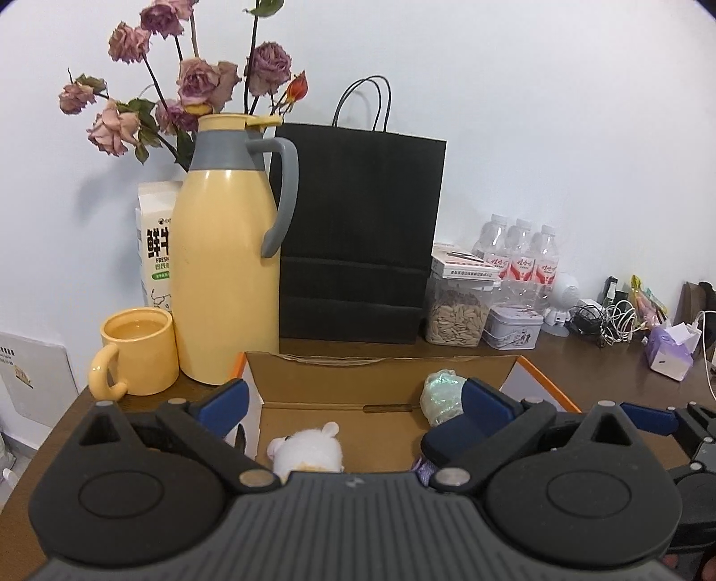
[request] What's the straight distance from the milk carton at (157, 242) over to the point at (508, 366)?
[reply] 48.4 centimetres.
[request] camera to the milk carton at (157, 242) distance pls
[reply] 38.8 centimetres.
[request] The plush toy at (309, 449) is how far from the camera?
[reply] 23.4 centimetres.
